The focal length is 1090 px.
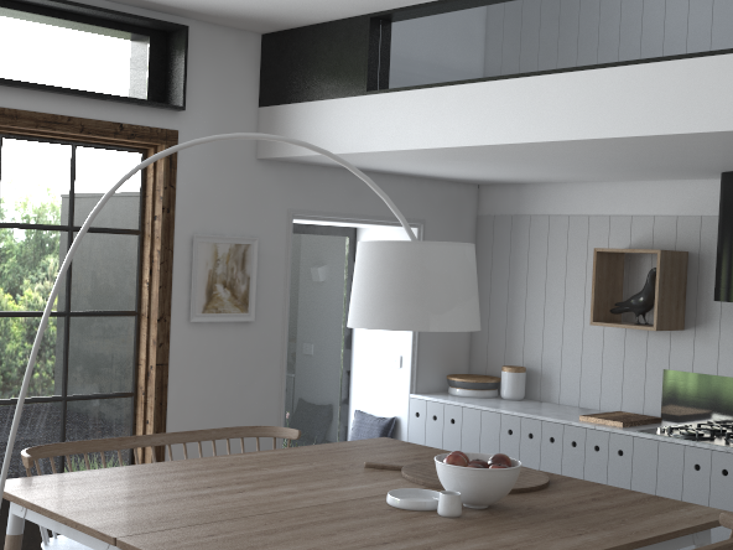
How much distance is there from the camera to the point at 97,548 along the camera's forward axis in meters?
3.49

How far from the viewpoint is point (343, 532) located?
347cm

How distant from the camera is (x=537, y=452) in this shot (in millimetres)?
6328

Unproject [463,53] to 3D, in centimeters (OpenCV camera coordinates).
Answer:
(45, -103, 514)

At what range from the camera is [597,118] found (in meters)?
4.49

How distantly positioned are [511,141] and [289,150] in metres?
1.55

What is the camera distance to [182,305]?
586 centimetres

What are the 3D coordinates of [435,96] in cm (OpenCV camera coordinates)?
(32, -84, 516)

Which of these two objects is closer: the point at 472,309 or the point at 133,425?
the point at 472,309

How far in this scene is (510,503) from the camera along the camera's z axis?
157 inches

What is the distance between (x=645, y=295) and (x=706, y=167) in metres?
0.97

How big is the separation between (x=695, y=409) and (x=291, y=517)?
3354mm

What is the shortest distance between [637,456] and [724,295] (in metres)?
0.97

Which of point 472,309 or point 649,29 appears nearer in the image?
point 472,309

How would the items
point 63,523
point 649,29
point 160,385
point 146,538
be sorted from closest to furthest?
point 146,538 → point 63,523 → point 649,29 → point 160,385

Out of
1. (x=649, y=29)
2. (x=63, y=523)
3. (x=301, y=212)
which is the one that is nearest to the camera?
(x=63, y=523)

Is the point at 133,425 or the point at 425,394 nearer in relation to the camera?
the point at 133,425

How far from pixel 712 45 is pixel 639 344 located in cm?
266

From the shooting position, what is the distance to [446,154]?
17.8 ft

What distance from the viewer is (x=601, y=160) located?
5401 millimetres

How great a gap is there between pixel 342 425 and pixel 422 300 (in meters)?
4.14

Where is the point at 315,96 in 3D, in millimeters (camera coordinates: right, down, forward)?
(-276, -945, 5792)

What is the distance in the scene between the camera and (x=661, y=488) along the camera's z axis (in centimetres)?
574
